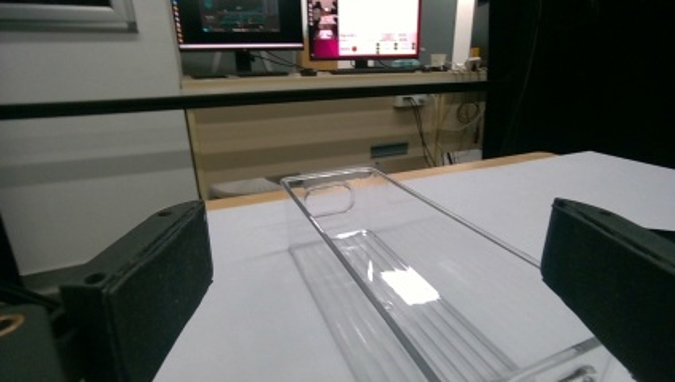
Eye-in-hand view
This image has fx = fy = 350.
Check whether the distance from the camera to the tray at (382, 269) exceeds 0.6m.
No.
Need depth of point (628, 196) from the camera.
About 0.463m.
Could you estimate how far point (392, 69) is from the camera?
About 1.872m.
Estimate the distance between the camera and point (464, 325).
About 0.247m.
